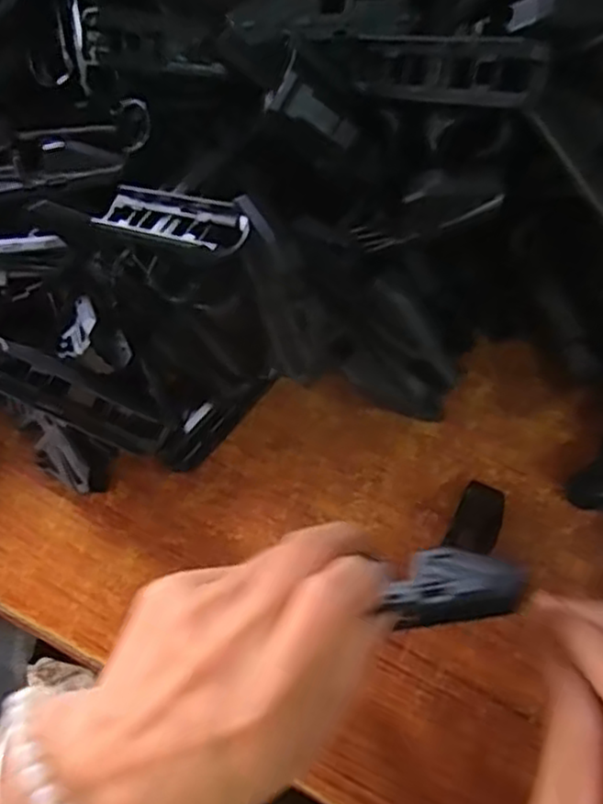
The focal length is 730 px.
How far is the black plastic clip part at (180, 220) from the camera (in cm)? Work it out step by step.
Endpoints: (91, 217), (242, 245)
Real span ≈ 5.7 cm
Apparent span = √((242 − 91)² + (245 − 217)²) = 154 px
Distance = focal length × real span / apparent span = 730 × 5.7 / 154 = 27.0 cm
